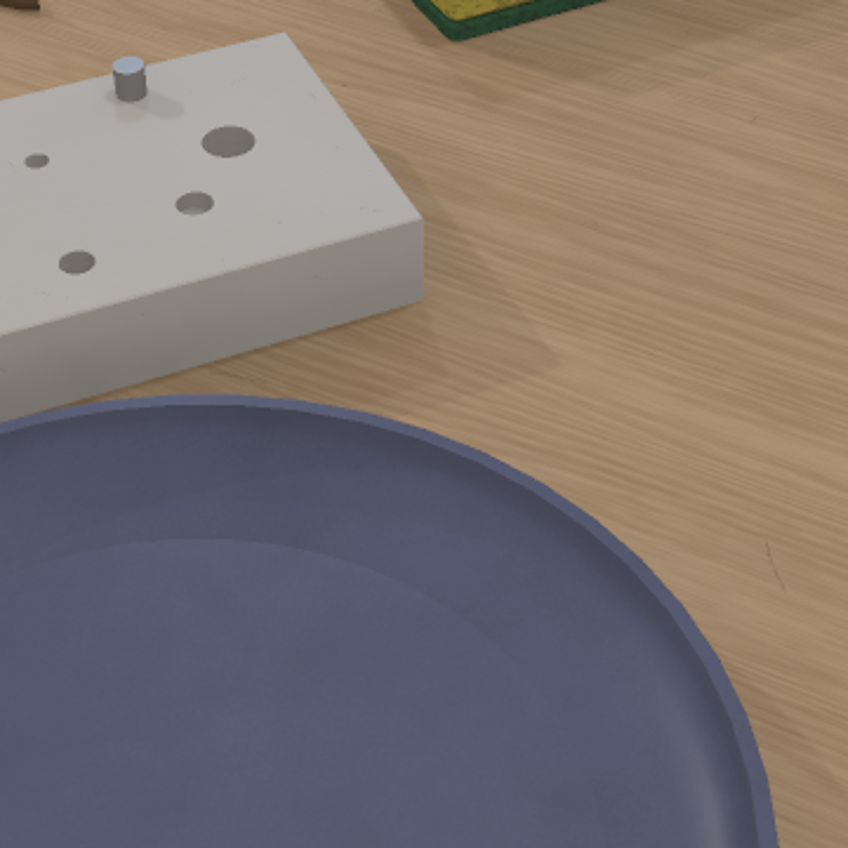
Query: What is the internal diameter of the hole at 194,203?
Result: 0.01 meters
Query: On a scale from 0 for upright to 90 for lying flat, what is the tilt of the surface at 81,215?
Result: 90°
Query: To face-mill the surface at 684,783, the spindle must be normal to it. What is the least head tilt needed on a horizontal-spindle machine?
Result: 64°
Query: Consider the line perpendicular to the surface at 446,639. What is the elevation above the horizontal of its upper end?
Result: 90°
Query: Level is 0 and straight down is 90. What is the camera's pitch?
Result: 44°
